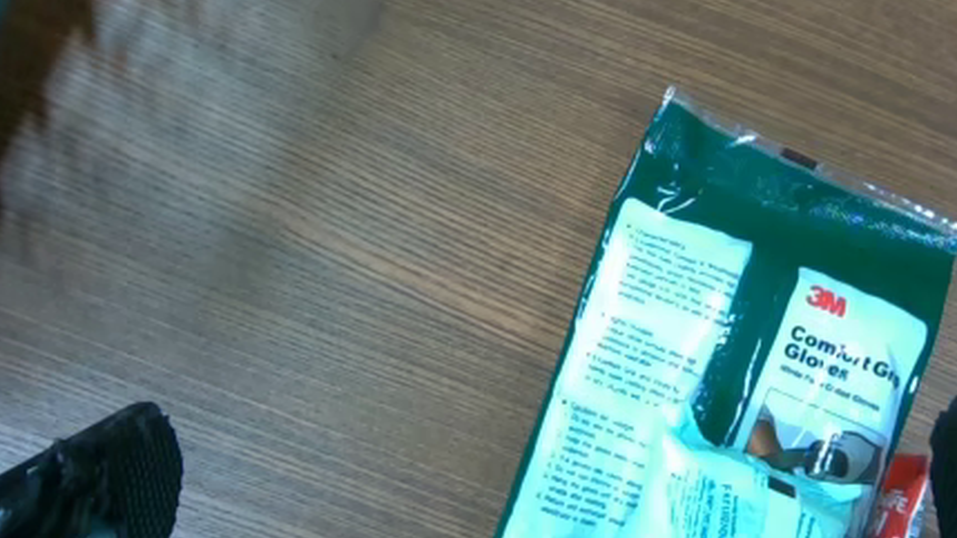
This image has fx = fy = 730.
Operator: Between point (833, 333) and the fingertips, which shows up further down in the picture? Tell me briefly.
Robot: In the picture, the fingertips appear further down.
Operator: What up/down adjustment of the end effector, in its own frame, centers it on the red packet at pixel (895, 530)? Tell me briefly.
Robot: 13.8 cm down.
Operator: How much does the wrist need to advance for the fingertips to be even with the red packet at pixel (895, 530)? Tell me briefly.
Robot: 9.6 cm from the fingertips.
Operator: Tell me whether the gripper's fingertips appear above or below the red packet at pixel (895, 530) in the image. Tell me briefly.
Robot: In the image, the gripper's fingertips are above the red packet at pixel (895, 530).
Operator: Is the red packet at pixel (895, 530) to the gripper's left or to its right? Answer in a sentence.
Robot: I'd say right.
